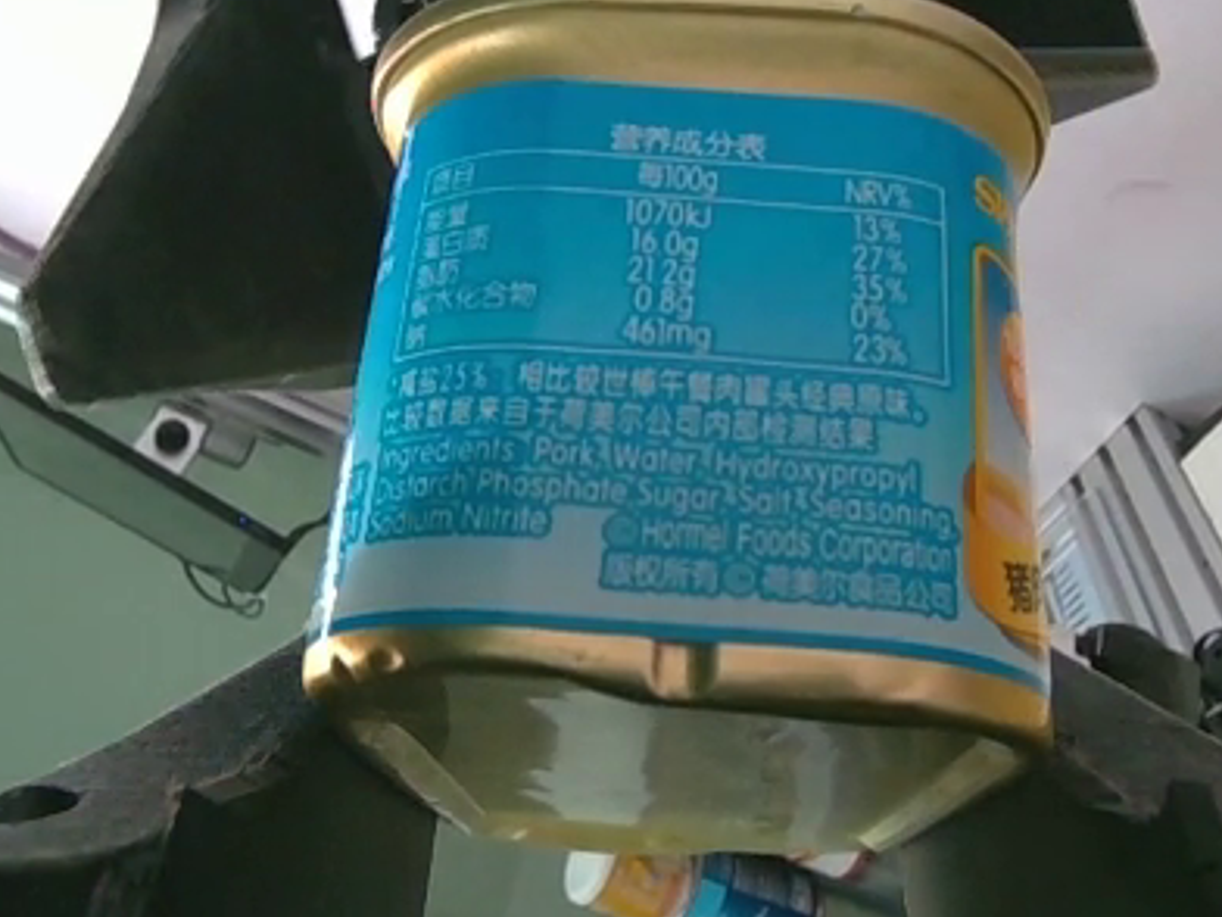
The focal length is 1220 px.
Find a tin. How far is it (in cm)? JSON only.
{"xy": [681, 581], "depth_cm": 7.9}
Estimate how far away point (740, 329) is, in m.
0.085
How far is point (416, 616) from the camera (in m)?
0.078
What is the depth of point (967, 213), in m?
0.093
